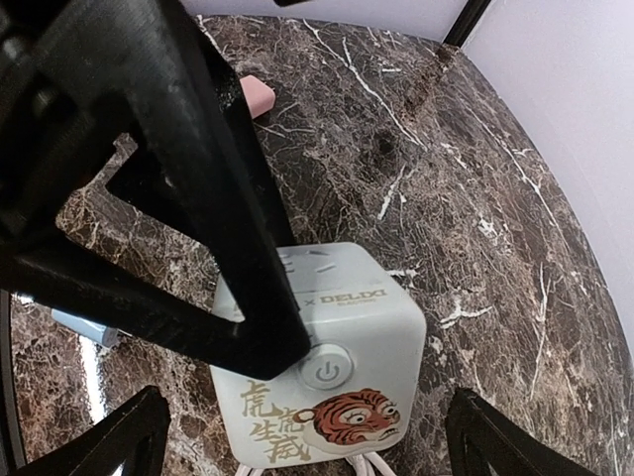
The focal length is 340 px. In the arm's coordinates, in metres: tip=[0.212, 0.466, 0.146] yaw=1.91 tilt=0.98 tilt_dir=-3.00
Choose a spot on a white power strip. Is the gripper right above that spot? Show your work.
White power strip: at (340, 404)
Spot straight below the gripper: (309, 411)
Gap right in the image ≈ 0.004 m
Gap up in the image ≈ 0.002 m
Image right, in the arm's axes = (cos(yaw), sin(yaw)) = (cos(1.91), sin(1.91)) = (-0.333, 0.943)
Image up, in the arm's axes = (-sin(yaw), cos(yaw)) = (-0.943, -0.333)
Move = gap right × image right + gap up × image up = 0.004 × (-0.333, 0.943) + 0.002 × (-0.943, -0.333) = (-0.003, 0.003) m
Target = tip + move = (0.212, 0.466) + (-0.003, 0.003) = (0.209, 0.469) m
Distance to move = √((-0.003)² + 0.003²) = 0.004 m
Lined up (within 0.02 m)? 0.004 < 0.02, so yes
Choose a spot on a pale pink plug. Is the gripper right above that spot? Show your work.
Pale pink plug: at (261, 96)
Spot straight below the gripper: (309, 411)
Gap right in the image ≈ -0.018 m
Gap up in the image ≈ 0.269 m
Image right, in the arm's axes = (cos(yaw), sin(yaw)) = (cos(1.91), sin(1.91)) = (-0.333, 0.943)
Image up, in the arm's axes = (-sin(yaw), cos(yaw)) = (-0.943, -0.333)
Move = gap right × image right + gap up × image up = -0.018 × (-0.333, 0.943) + 0.269 × (-0.943, -0.333) = (-0.248, -0.107) m
Target = tip + move = (0.212, 0.466) + (-0.248, -0.107) = (-0.036, 0.359) m
Distance to move = √((-0.248)² + (-0.107)²) = 0.270 m
Lined up (within 0.02 m)? 0.270 ≥ 0.02, so no
